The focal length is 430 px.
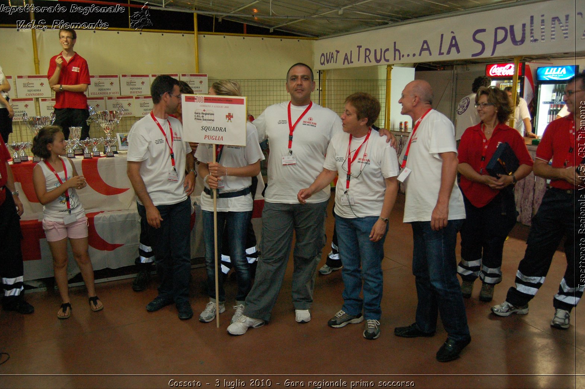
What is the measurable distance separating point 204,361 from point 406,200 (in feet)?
5.22

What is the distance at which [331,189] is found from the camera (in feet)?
25.1

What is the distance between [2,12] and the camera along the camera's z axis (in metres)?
6.75

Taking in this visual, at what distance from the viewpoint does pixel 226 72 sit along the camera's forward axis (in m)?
7.80

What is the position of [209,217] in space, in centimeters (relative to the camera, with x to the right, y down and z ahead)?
(-61, 17, 318)

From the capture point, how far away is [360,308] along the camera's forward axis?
3.15 metres

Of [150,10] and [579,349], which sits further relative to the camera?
[150,10]

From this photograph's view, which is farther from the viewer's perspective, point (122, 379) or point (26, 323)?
point (26, 323)

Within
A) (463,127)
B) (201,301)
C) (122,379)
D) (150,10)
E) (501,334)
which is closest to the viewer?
(122,379)

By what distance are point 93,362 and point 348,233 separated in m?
1.82

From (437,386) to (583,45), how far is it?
10.2 ft

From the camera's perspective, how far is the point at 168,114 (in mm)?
3191

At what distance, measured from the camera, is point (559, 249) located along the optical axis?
4722mm

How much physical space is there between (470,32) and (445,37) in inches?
14.0

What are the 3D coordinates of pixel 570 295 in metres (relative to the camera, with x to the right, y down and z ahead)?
(1.93, 0.70, 3.00)

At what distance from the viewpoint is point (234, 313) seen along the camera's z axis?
10.7 feet

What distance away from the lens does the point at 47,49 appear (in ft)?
21.4

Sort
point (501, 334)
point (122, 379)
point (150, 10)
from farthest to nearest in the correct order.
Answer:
1. point (150, 10)
2. point (501, 334)
3. point (122, 379)

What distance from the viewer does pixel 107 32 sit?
22.5 ft

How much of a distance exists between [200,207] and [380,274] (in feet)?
6.49

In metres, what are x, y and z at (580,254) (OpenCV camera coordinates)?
(1.88, 0.39, 2.82)

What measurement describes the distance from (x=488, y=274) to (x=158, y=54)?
20.3 ft

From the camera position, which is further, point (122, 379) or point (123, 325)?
point (123, 325)
